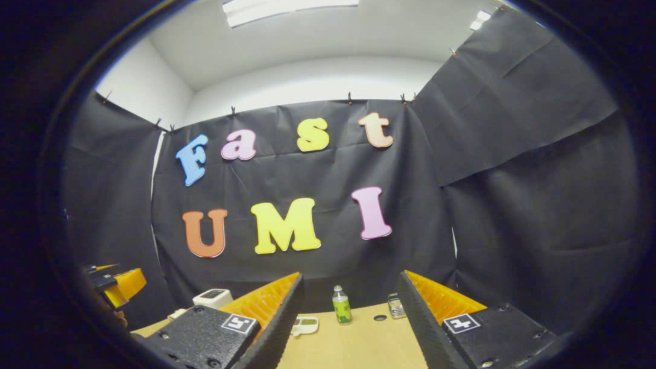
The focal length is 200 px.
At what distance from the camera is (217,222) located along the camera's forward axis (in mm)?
965

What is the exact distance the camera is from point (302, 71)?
1.573 meters

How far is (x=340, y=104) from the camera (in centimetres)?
129.0

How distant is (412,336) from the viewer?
0.393 m

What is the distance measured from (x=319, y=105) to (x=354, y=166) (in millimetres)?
597

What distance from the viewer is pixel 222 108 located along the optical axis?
1451mm

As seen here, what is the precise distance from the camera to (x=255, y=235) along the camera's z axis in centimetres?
98.3

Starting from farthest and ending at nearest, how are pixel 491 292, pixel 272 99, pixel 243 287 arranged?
pixel 272 99, pixel 243 287, pixel 491 292

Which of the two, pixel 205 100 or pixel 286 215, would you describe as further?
pixel 205 100

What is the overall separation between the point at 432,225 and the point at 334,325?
77.8cm

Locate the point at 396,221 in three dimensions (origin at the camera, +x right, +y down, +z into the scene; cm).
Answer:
(37.4, 22.9, 99.6)

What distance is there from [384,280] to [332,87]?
161.8cm

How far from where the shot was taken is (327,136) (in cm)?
120.1

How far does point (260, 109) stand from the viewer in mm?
1282

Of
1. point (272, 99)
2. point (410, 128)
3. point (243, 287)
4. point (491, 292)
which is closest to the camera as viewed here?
point (491, 292)

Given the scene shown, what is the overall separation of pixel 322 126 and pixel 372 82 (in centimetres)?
71.2

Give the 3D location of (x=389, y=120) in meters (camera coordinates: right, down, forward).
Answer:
(0.403, -0.505, 1.208)

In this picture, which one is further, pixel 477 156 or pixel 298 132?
pixel 298 132

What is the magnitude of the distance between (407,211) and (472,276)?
1.837 feet

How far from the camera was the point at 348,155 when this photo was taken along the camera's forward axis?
113.2 cm

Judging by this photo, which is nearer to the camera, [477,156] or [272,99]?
[477,156]

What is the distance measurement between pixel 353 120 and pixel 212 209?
108.6 centimetres

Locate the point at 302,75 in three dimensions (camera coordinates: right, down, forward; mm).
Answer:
(-264, -1170, 1547)
